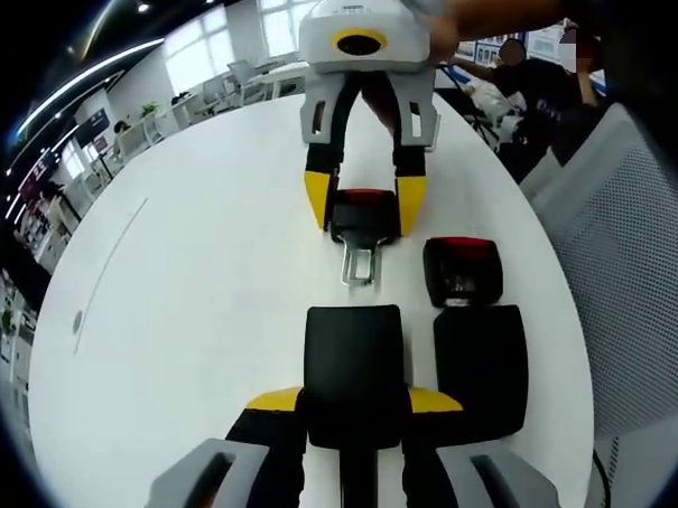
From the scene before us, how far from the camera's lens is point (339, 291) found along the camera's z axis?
167 mm

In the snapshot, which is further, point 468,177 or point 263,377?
point 468,177

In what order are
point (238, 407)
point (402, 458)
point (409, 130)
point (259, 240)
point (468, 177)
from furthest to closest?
point (468, 177) > point (259, 240) > point (409, 130) > point (238, 407) > point (402, 458)

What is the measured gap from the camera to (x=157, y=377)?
13.5cm

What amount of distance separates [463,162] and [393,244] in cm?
16.9

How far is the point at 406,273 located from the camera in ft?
0.559

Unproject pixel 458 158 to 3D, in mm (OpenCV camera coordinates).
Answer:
(150, -126, 263)

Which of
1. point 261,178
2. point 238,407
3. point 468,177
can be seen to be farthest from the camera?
point 261,178

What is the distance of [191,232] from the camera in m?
0.230

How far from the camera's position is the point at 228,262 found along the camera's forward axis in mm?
196

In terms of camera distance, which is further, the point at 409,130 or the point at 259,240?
the point at 259,240

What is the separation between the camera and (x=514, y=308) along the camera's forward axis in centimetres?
11.2

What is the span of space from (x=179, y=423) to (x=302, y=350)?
0.382ft

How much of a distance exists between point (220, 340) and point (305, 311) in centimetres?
6.9

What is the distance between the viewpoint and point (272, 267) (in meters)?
0.186

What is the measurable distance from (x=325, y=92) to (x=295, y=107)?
38.0 centimetres

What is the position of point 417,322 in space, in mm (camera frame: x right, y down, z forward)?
(51, 45, 147)

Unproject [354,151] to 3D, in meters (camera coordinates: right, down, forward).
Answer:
(0.018, -0.130, 0.285)

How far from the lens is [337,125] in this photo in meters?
0.177

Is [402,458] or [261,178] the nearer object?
[402,458]

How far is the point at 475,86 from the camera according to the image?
116.3 cm

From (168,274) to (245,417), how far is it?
192 mm

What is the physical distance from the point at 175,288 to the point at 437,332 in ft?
0.723
